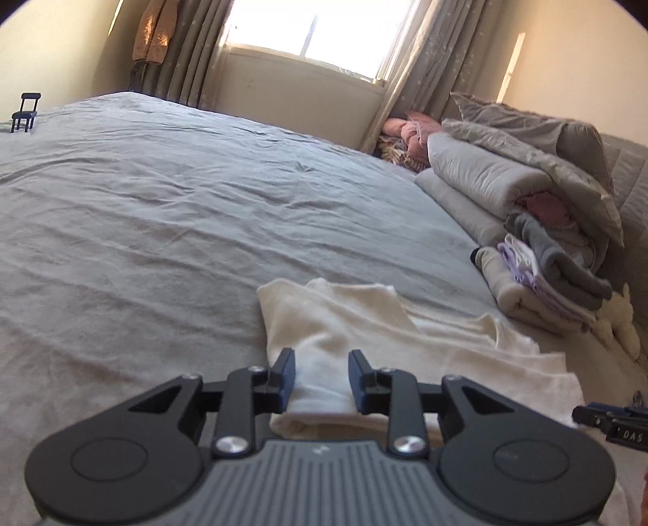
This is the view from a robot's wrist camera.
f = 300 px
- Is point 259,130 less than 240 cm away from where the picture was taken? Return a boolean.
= true
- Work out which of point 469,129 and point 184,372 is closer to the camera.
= point 184,372
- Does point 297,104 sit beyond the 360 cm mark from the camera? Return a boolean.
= false
